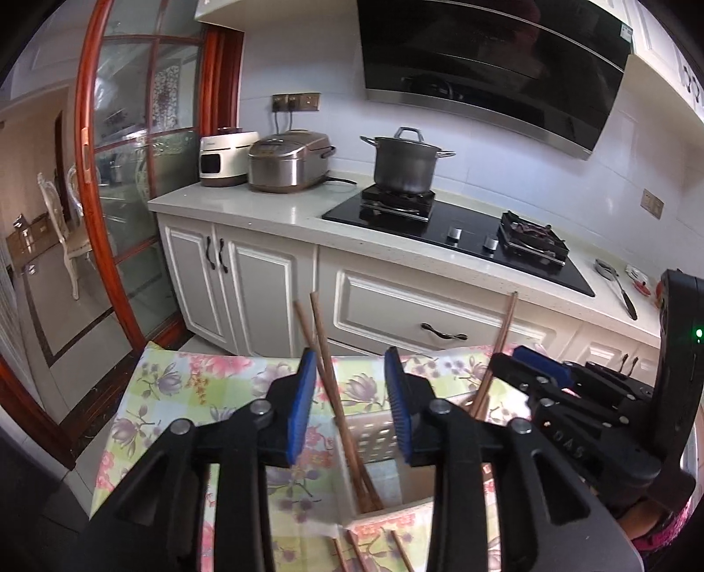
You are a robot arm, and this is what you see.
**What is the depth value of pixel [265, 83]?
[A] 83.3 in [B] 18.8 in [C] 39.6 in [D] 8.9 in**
[C] 39.6 in

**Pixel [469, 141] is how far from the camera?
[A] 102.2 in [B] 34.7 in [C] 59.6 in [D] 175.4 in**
[B] 34.7 in

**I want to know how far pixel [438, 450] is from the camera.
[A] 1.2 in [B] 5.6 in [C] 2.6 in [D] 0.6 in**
[C] 2.6 in

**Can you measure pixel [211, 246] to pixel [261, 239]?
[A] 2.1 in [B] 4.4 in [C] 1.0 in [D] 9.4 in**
[D] 9.4 in

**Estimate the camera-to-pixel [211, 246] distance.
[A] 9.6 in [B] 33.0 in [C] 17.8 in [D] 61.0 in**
[B] 33.0 in

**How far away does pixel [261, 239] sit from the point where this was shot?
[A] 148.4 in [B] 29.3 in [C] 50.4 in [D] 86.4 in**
[B] 29.3 in

